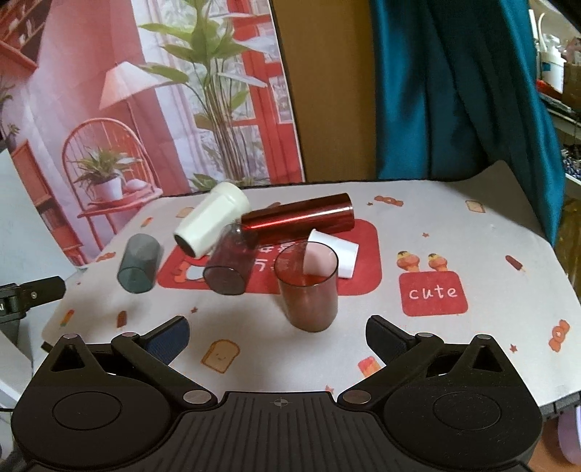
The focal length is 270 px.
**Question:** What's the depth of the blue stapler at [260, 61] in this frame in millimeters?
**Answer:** Not in frame

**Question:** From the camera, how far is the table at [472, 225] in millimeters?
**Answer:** 376

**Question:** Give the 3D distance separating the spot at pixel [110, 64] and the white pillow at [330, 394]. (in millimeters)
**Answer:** No white pillow in this image

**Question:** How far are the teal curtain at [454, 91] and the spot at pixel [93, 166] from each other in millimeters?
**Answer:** 1045

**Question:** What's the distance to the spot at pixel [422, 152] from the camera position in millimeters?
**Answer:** 480

